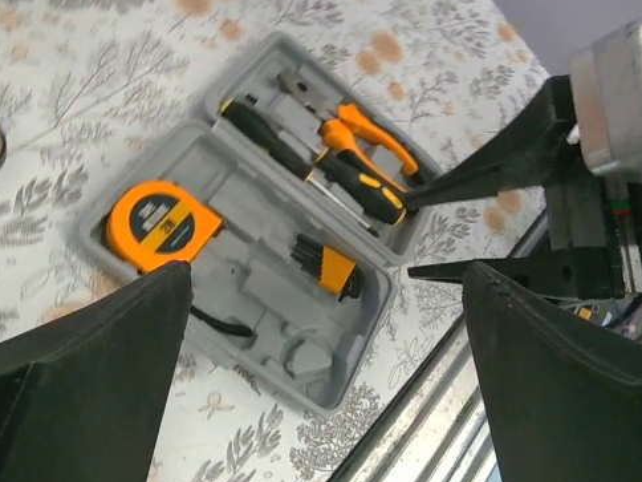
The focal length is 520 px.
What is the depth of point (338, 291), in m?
0.377
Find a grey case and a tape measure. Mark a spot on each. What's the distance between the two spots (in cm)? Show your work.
Grey case: pixel (309, 344), depth ≈ 35.5 cm
Tape measure: pixel (158, 225), depth ≈ 32.0 cm
Offset across the image ≈ 12.4 cm
Depth offset = 35.5 − 32.0 = 3.5 cm
Total distance = √(offset across the image² + depth offset²) = √(12.4² + 3.5²) = 12.9 cm
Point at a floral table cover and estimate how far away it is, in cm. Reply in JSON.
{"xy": [78, 8], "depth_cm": 38.0}
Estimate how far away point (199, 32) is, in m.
0.427
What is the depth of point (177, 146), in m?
0.353
